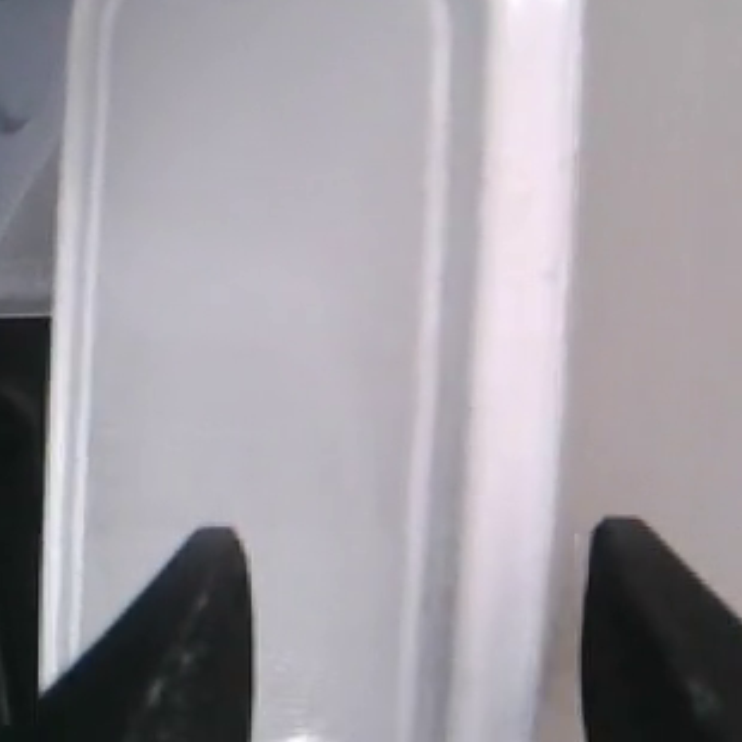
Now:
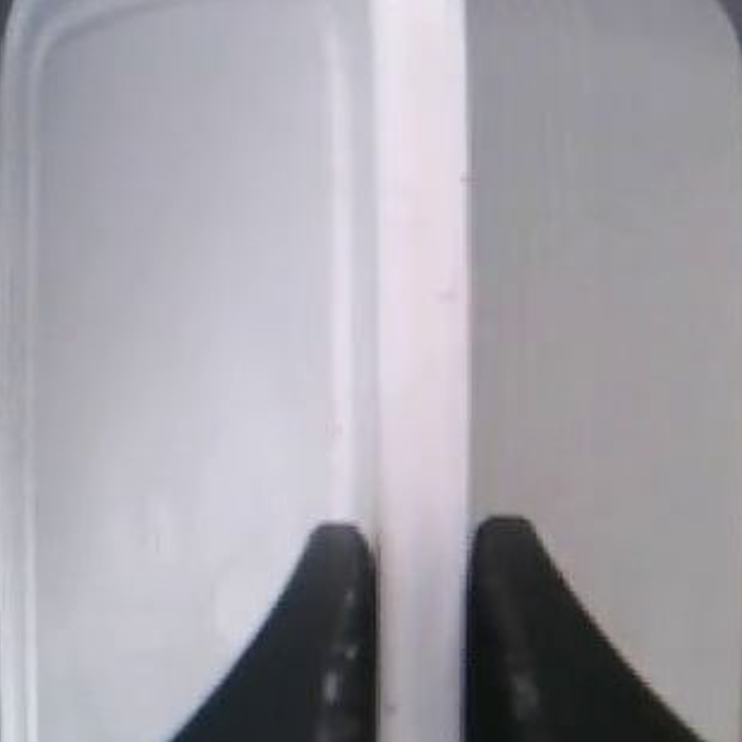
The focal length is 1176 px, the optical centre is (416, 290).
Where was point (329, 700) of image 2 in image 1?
on the gripper
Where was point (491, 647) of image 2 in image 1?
on the gripper
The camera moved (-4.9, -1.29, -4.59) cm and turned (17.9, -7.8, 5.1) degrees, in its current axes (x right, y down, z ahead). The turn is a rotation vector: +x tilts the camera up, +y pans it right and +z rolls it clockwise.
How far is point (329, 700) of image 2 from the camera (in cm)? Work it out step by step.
In image 1: it moves with the camera, so can't triangulate
Depth ≈ 8.4 cm
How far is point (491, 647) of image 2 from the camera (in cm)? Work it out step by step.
In image 1: it moves with the camera, so can't triangulate
Depth ≈ 9.4 cm
